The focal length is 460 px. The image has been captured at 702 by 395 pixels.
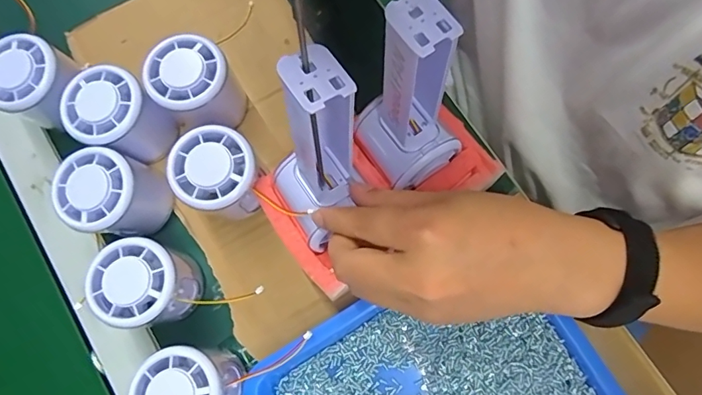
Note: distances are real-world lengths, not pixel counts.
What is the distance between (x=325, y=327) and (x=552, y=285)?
0.152 m

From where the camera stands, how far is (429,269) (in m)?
0.218

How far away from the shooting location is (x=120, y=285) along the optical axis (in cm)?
30.5

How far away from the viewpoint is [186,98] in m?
0.335

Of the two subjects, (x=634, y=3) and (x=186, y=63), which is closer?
(x=634, y=3)

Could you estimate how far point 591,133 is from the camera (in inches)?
12.98

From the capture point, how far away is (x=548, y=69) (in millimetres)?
328

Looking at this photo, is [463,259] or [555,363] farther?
[555,363]

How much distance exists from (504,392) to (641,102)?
0.687 feet

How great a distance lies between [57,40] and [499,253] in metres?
0.412

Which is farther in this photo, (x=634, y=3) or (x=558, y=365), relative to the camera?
(x=558, y=365)

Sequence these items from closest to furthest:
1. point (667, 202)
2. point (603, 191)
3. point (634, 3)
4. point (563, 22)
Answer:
point (634, 3) < point (563, 22) < point (667, 202) < point (603, 191)

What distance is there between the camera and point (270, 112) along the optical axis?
0.392 metres

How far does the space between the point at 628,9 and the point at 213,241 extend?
314 mm

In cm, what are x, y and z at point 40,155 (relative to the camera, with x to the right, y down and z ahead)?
(-25.1, -3.3, 39.6)

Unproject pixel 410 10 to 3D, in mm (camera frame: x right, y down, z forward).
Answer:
(29, -88, 221)

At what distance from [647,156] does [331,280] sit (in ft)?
0.726

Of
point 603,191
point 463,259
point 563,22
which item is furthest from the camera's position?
point 603,191

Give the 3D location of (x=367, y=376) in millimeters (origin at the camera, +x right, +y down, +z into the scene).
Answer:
(12, 129, 327)

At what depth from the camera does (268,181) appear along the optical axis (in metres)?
0.326

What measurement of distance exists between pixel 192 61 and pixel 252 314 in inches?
7.31

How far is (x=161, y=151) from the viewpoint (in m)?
0.377

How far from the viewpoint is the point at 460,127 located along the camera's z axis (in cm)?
33.3
